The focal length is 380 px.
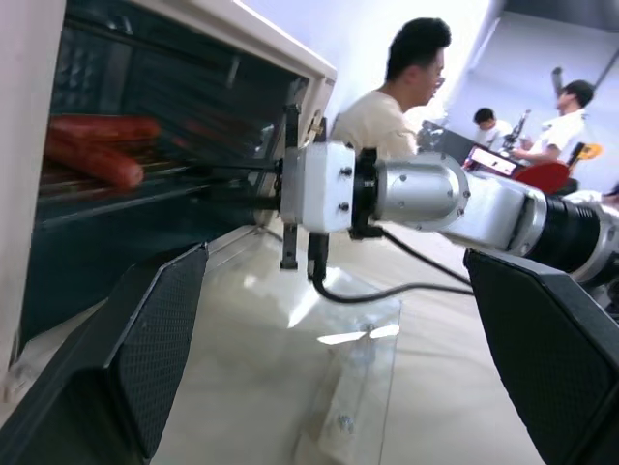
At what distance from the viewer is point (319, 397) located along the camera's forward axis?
0.244 metres

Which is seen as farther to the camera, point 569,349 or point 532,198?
point 532,198

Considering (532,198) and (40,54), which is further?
(532,198)

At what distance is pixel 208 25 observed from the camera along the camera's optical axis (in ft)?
0.652

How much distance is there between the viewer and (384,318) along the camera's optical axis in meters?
0.361

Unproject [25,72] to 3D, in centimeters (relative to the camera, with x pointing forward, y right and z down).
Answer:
(11.8, -8.9, -5.1)

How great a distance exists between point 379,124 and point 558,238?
0.834 meters

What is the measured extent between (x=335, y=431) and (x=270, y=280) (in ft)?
0.490

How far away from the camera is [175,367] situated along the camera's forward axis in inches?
3.05

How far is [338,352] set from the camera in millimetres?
293

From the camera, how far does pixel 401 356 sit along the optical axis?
32.0 centimetres

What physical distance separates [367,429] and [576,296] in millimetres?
201

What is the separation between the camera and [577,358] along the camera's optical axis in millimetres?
63

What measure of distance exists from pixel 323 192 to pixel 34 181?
0.137m

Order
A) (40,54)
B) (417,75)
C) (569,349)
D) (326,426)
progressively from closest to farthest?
(569,349)
(40,54)
(326,426)
(417,75)

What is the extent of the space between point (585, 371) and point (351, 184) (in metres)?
0.183

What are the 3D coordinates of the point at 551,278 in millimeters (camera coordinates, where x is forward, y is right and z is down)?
(74, 47, 9)

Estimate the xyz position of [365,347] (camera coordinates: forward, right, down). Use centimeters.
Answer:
(31.2, 4.5, 9.3)

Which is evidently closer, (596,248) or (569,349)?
(569,349)

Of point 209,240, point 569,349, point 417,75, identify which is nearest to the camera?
point 569,349

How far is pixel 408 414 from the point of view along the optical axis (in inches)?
10.31

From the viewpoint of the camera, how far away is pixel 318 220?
22.4 cm

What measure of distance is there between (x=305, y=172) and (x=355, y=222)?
0.054 m
